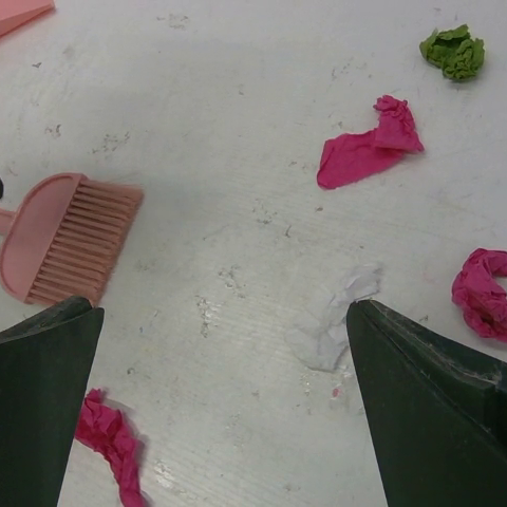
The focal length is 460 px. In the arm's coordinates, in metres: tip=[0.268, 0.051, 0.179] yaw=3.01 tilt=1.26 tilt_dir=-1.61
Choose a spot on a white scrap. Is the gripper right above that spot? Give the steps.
White scrap: at (335, 317)
Where the gripper would land: (298, 371)
Error right in the picture: about 0.028 m
Error up in the picture: about 0.033 m
Picture right, in the arm's axes = (cos(yaw), sin(yaw)) = (cos(3.01), sin(3.01)) = (-0.991, 0.131)
Picture up, in the arm's axes = (-sin(yaw), cos(yaw)) = (-0.131, -0.991)
Move = error right * picture right + error up * picture up = 0.028 * (-0.991, 0.131) + 0.033 * (-0.131, -0.991) = (-0.032, -0.029) m
New position = tip + move = (0.268, 0.051) + (-0.032, -0.029) = (0.236, 0.022) m
Distance to move = sqrt((-0.032)^2 + (-0.029)^2) = 0.043 m
Lined up (within 0.02 m)? 0.043 >= 0.02, so no
